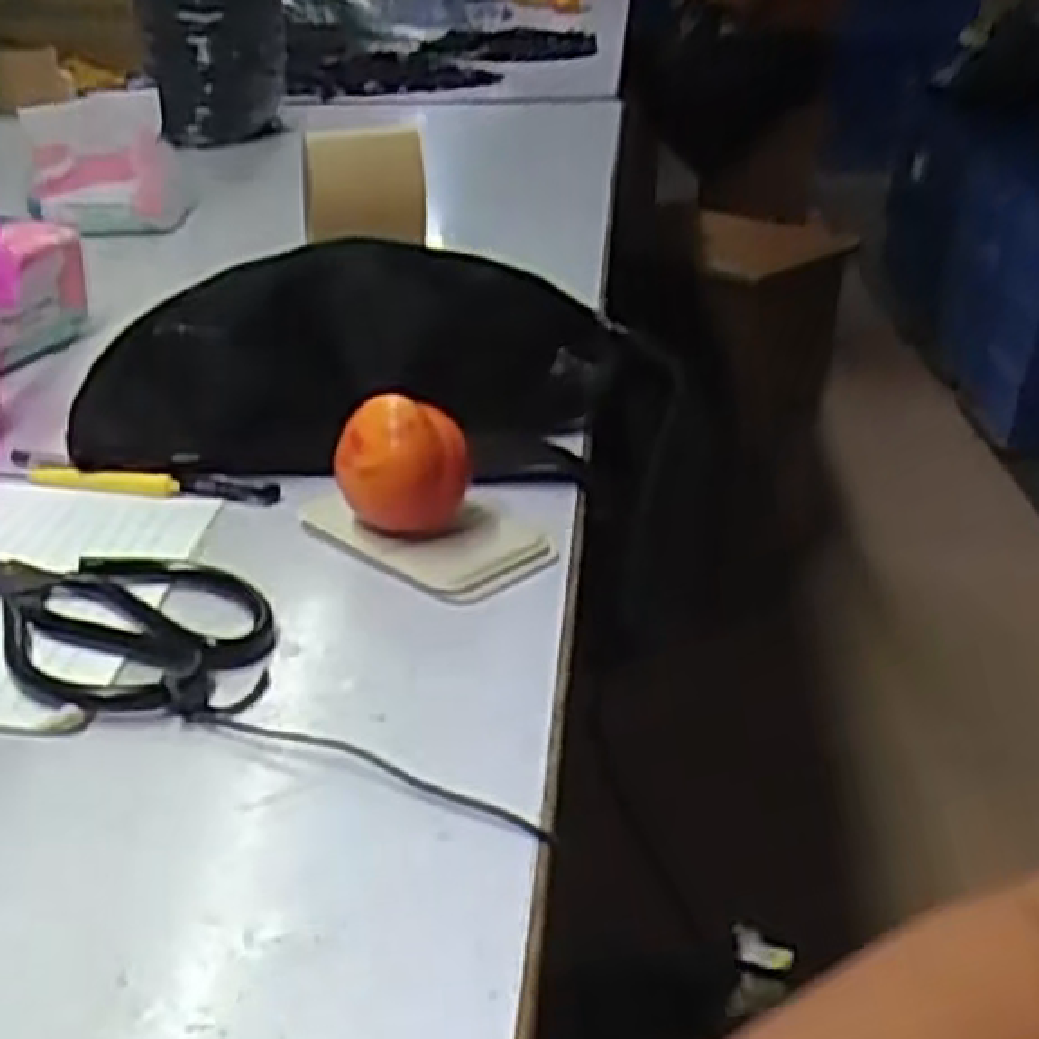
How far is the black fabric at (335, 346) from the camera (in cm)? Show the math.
Edge pixels: (94, 361), (615, 368)
True size ≈ 26.0 cm
Size in pixels = √((615 − 94)² + (368 − 361)²) = 521 px
Focal length ≈ 1290 px
Distance from the camera = focal length × true size / size in pixels = 1290 × 26.0 / 521 = 64.4 cm
